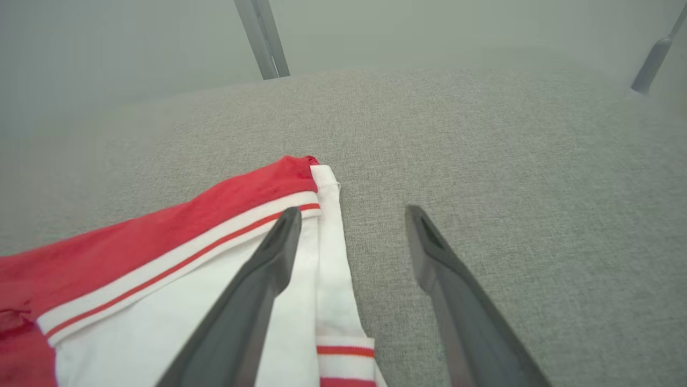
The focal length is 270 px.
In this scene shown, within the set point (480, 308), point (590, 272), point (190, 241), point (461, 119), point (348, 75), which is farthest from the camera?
point (348, 75)

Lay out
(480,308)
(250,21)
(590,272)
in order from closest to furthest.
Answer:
(480,308)
(590,272)
(250,21)

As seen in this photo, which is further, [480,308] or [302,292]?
[302,292]

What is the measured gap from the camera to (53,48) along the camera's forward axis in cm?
57.0

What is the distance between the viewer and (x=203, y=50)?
584 mm

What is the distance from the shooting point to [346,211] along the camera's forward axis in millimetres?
177

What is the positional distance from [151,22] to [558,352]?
791mm

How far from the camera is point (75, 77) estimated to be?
0.617 m

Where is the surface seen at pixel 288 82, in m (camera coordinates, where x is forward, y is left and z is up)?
(0.342, 0.071, 0.142)

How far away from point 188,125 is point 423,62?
0.288 m

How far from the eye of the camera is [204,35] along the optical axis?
0.564 metres

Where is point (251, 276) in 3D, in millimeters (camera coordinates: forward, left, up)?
(75, 26, -24)

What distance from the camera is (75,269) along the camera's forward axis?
168mm

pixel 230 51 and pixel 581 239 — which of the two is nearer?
pixel 581 239

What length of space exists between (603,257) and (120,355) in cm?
26.7

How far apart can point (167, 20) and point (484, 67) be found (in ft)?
2.052

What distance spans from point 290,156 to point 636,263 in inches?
8.85

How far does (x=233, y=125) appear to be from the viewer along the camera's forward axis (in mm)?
273

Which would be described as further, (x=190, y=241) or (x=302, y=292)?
(x=190, y=241)

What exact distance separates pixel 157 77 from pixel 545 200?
78.7cm

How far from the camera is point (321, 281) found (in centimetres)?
14.7

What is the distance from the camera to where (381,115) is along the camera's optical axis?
249 millimetres

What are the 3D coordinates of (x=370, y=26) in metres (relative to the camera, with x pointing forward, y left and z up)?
(0.555, -0.058, 0.350)
